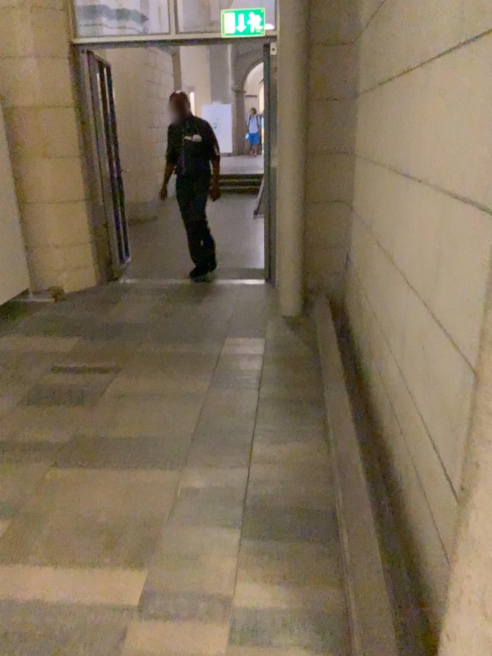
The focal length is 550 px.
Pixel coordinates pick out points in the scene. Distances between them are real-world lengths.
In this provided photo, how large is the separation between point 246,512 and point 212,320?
2.35 metres

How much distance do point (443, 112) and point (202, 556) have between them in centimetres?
168

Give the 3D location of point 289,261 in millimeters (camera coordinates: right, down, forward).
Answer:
(349, -465, 4301)

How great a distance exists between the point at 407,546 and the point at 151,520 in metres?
0.99

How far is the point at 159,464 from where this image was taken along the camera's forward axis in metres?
2.52

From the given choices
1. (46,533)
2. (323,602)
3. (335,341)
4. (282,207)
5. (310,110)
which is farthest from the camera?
(310,110)

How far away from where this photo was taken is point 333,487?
2324 mm

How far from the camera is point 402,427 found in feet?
7.39

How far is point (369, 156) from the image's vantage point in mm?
3178

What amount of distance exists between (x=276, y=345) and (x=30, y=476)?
6.27 feet

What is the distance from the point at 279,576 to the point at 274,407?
122cm

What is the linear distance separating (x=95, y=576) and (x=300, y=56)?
3.49 metres

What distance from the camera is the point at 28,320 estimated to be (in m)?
4.43

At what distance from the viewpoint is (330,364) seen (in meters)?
3.42

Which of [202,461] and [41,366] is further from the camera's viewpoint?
[41,366]

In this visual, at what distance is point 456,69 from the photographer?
1529 mm

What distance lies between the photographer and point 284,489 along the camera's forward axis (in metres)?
2.32

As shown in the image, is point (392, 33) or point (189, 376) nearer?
point (392, 33)

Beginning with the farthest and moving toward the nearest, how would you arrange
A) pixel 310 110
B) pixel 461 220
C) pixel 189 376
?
pixel 310 110
pixel 189 376
pixel 461 220

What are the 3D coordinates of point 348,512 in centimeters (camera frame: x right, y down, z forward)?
(40, 75, 214)

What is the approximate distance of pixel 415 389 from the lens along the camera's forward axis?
202 cm

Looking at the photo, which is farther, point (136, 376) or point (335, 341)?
point (335, 341)

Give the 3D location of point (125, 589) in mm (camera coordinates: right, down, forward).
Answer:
(-396, 890, 1823)
